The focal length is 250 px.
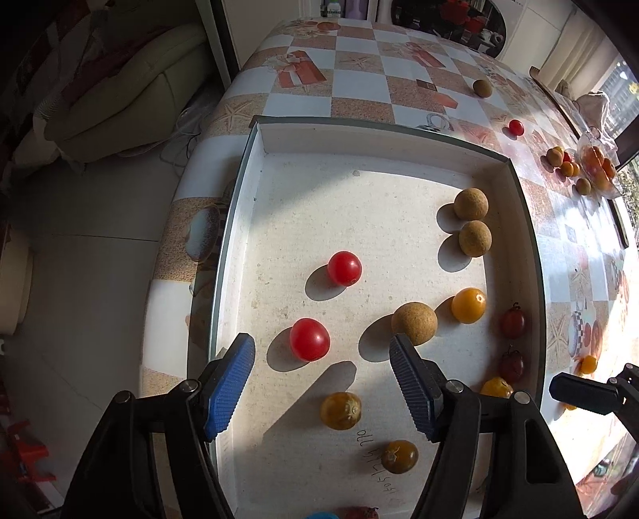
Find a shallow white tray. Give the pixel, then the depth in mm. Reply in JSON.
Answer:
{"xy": [359, 135], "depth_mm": 159}

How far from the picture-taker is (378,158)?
0.178 metres

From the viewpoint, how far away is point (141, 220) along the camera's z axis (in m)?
0.799

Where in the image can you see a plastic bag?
[596,164]

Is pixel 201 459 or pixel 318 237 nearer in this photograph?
pixel 201 459

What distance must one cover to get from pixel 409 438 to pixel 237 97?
13.10 inches

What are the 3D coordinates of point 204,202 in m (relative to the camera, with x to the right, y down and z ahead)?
(-0.089, -0.053, 0.167)

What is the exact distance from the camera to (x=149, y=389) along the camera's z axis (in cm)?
13.2

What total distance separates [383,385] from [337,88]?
0.903 ft

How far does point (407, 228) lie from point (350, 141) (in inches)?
3.06

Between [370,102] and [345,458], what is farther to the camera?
[370,102]

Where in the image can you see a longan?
[482,88]

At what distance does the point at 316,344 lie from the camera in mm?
127

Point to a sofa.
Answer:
(132,92)

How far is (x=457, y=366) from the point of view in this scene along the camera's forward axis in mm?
138

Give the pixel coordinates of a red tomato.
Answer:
(516, 127)

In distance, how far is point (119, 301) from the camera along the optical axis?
0.718 metres

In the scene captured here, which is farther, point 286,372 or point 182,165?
point 182,165

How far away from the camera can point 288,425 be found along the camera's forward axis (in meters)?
0.131

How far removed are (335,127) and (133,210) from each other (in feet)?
3.495

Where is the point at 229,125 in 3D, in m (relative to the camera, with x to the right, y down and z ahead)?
(-0.085, -0.137, 0.187)

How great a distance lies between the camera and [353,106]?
0.659 ft
